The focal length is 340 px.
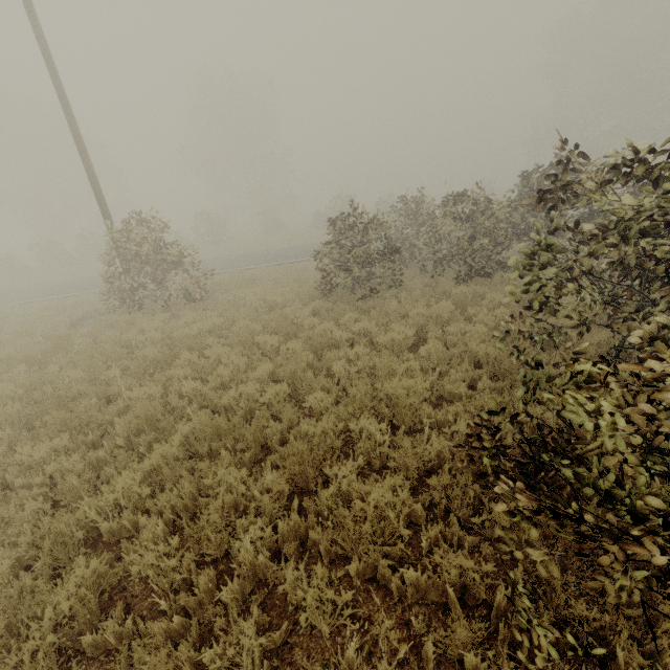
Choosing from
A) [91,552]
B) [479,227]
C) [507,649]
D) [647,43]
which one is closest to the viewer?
[507,649]

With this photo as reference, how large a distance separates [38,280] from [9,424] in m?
24.7

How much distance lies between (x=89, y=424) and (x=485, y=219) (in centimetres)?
1107

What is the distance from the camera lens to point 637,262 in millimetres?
4438

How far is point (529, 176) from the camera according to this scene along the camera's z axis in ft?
33.7

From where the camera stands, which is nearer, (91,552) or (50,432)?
(91,552)

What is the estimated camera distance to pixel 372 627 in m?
2.94

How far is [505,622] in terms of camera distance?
111 inches

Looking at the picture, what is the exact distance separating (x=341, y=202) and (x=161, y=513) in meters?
33.9

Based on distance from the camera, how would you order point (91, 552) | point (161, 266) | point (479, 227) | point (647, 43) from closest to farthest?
1. point (91, 552)
2. point (479, 227)
3. point (161, 266)
4. point (647, 43)

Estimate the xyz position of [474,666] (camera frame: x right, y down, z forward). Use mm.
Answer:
(1043, 2473, 2500)

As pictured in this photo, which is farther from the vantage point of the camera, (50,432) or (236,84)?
(236,84)

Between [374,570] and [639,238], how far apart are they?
493cm

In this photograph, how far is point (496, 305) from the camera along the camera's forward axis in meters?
9.04

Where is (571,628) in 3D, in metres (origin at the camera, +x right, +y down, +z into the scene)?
(1.82, 2.26, 2.58)

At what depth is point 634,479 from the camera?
2.44 m

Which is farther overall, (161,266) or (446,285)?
(161,266)

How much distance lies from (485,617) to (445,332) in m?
5.90

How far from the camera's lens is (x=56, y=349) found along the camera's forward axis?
9.36 meters

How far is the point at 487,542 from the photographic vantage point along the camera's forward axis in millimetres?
3381

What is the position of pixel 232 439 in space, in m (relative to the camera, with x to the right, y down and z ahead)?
(-1.57, 1.60, 5.14)
